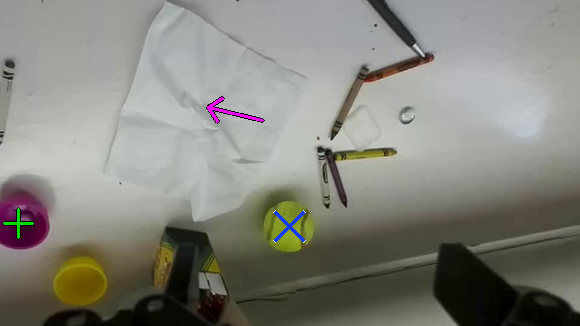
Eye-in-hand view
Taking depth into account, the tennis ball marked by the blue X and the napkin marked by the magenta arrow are 6.5 inches apart.
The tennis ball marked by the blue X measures 2.4 inches across.
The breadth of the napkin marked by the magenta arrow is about 7.1 inches.
